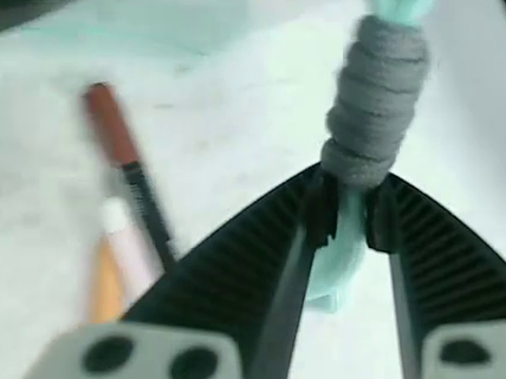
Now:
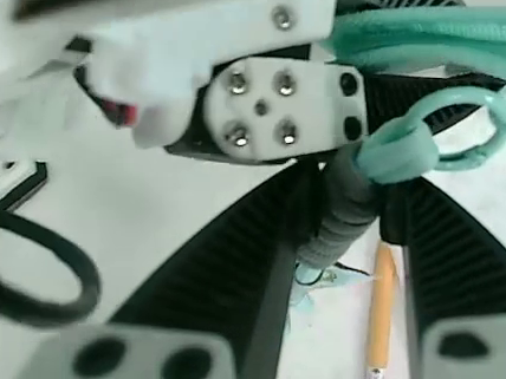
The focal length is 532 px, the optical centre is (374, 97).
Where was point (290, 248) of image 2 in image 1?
on the gripper
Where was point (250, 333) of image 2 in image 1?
on the gripper
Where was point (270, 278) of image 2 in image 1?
on the gripper
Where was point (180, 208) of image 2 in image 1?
out of view
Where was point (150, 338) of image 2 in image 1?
on the gripper
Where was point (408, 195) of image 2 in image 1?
on the gripper
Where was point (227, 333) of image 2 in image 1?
on the gripper
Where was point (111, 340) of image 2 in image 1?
on the gripper
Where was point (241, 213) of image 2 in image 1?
on the gripper
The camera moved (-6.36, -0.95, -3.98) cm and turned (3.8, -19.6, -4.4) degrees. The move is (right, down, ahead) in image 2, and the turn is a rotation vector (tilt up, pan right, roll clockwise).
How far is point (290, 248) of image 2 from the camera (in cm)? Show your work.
Same point in image 1: it moves with the camera, so can't triangulate
Estimated depth ≈ 10.4 cm
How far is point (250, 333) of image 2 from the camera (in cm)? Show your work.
Same point in image 1: it moves with the camera, so can't triangulate
Estimated depth ≈ 7.8 cm
